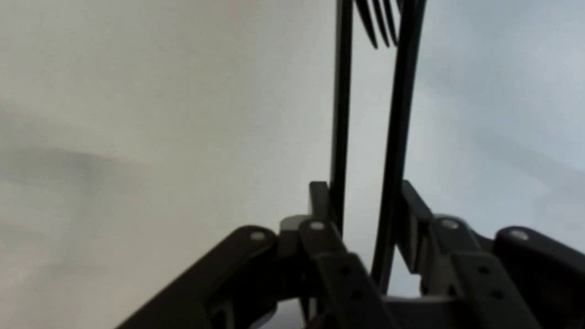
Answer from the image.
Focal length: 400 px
Tell me the distance between the surface at [175, 110] and the surface at [567, 140]. Round it.
Answer:
Approximately 10 in.
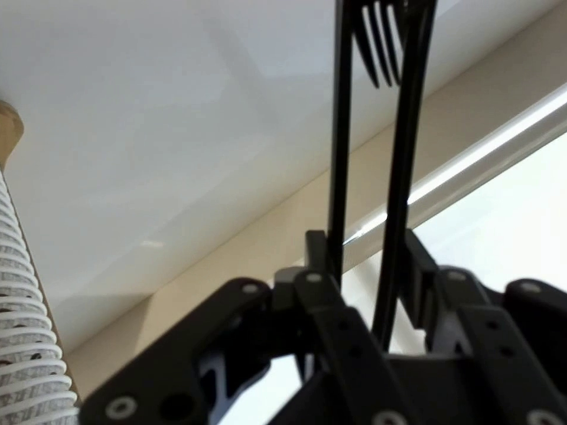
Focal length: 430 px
Tell me the distance between the surface at [271, 196] and the surface at [175, 358]. Round it.
Answer:
Approximately 26 in.
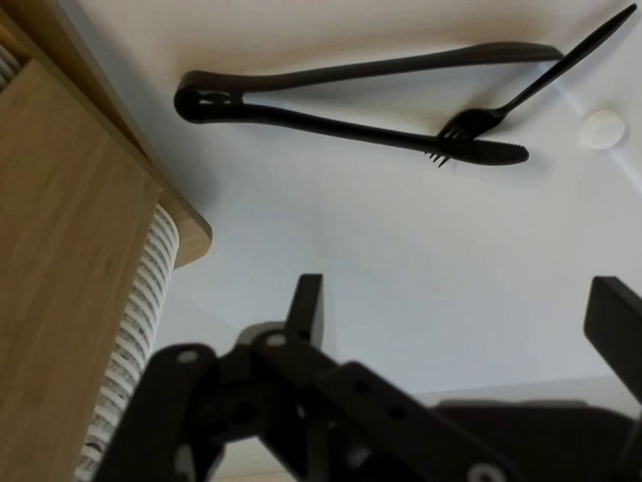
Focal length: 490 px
Tell me the distance between the wooden holder at [50, 235] and the surface at [588, 381]. Round it.
Answer:
Approximately 25 in.
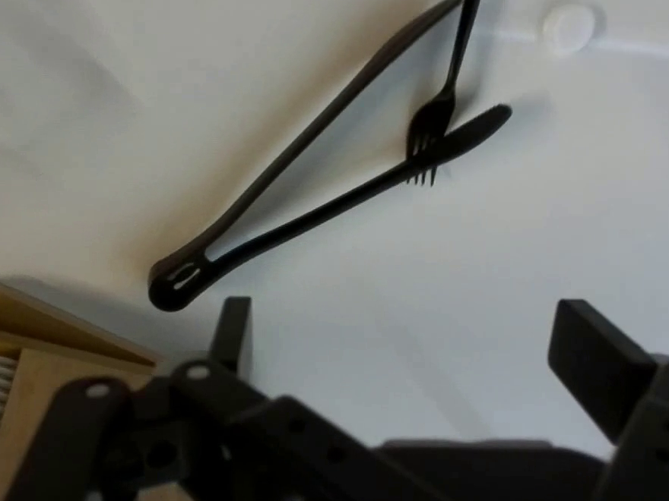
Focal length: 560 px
Tell me the distance between the fork at [432, 117] and the surface at [380, 483]. Round it.
Answer:
Approximately 11 in.
